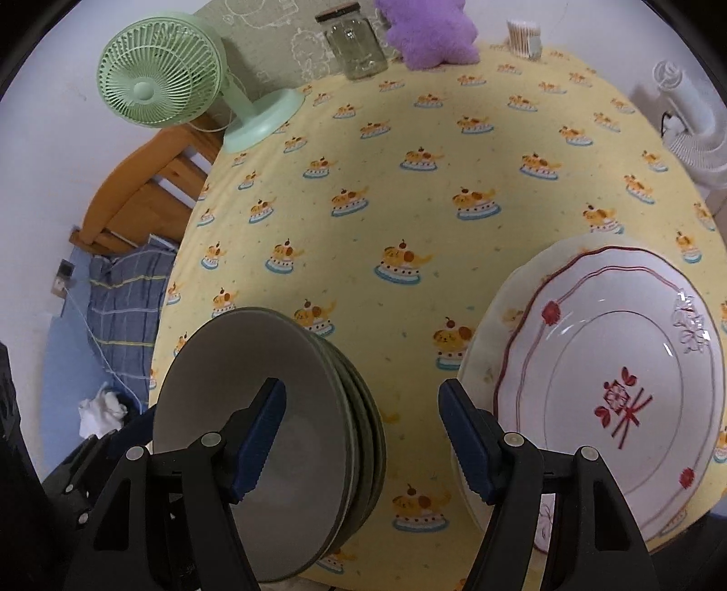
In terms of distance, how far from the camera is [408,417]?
172mm

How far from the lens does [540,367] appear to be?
4.65 inches

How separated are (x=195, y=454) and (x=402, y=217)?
21.6 centimetres

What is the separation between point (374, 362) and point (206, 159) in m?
0.680

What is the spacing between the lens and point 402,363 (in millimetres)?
186

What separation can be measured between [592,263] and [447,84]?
31.6cm

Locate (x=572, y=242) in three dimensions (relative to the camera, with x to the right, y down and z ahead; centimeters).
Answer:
(12.5, -4.1, 12.8)

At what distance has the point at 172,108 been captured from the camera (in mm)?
244

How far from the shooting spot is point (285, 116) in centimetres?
35.9

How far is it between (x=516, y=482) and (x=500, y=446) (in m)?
0.016

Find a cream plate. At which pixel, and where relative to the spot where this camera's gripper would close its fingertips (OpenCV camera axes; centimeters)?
(500,318), offset (7.1, -3.3, 0.4)

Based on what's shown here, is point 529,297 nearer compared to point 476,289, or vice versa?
point 529,297

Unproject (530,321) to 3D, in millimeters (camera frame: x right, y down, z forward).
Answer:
(82, 5, 119)

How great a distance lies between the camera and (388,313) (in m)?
0.201

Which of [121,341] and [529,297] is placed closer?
[529,297]

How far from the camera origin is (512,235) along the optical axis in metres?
0.184

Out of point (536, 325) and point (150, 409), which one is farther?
point (150, 409)

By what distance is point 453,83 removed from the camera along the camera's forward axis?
0.873 feet
